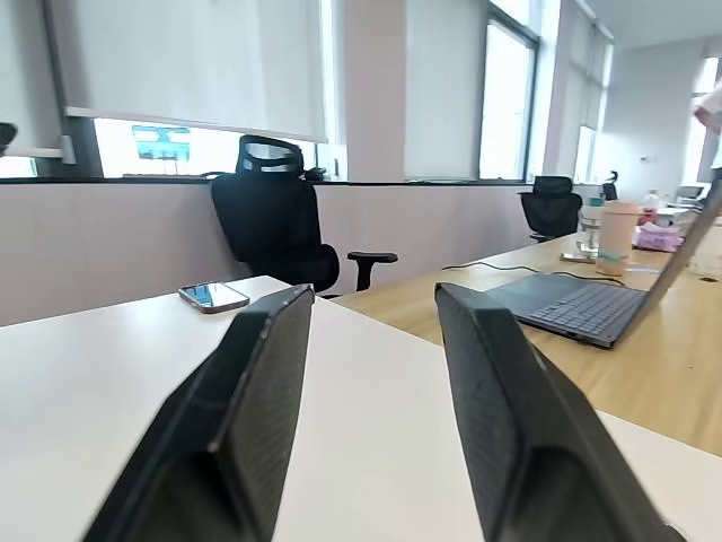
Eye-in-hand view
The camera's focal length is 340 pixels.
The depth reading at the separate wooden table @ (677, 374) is 40.4 centimeters.
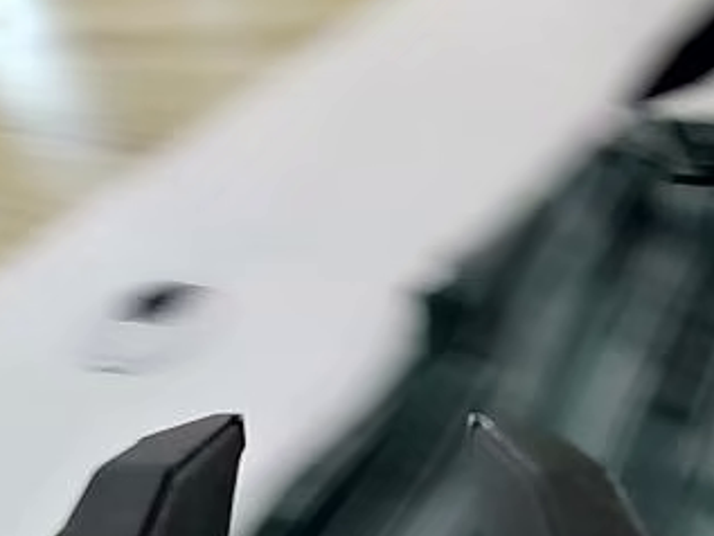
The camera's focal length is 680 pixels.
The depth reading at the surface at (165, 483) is 7.0 centimeters.
